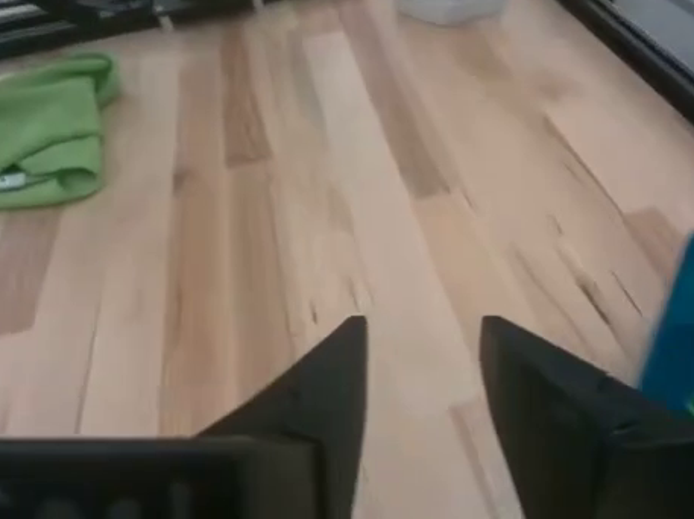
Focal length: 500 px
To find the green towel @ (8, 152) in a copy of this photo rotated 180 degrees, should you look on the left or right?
Right.
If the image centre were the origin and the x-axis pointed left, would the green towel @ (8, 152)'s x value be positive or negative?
Positive.
